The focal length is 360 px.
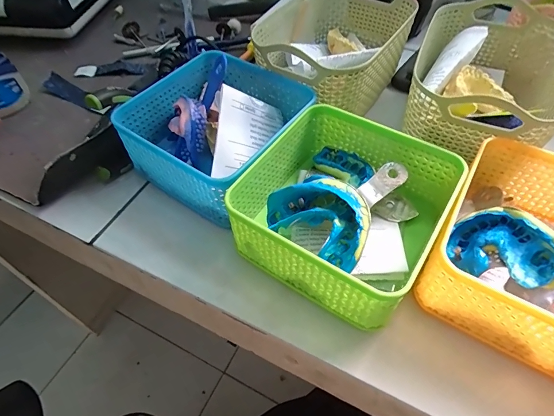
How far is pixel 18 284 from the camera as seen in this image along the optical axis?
1.041 metres

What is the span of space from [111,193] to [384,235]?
0.239m

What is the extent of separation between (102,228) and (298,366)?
196 mm

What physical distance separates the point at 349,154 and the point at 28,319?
3.840ft

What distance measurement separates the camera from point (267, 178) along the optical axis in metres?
0.285

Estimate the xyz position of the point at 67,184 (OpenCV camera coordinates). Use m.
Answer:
(-0.186, -0.021, 0.321)

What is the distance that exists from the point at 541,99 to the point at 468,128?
0.125 m

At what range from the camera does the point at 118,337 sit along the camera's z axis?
3.320 ft

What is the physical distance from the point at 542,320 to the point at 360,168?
163 mm

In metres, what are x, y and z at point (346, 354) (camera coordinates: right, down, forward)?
(0.046, 0.098, 0.241)

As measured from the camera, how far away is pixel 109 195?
0.324m

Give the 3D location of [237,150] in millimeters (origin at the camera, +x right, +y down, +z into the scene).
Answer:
(-34, -49, 307)

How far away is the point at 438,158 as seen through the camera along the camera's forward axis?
0.881 ft

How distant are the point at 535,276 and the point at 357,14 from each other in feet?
1.090

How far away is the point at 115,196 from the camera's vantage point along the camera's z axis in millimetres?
325

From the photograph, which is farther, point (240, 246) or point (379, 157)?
point (379, 157)

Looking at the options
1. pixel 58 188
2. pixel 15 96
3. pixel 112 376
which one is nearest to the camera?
pixel 58 188

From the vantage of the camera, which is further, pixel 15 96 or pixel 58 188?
pixel 15 96

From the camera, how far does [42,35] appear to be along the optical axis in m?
0.490

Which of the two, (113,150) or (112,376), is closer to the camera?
(113,150)

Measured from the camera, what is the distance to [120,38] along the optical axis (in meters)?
0.482

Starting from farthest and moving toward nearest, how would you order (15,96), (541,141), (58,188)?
1. (15,96)
2. (58,188)
3. (541,141)

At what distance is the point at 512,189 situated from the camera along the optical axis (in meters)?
0.292
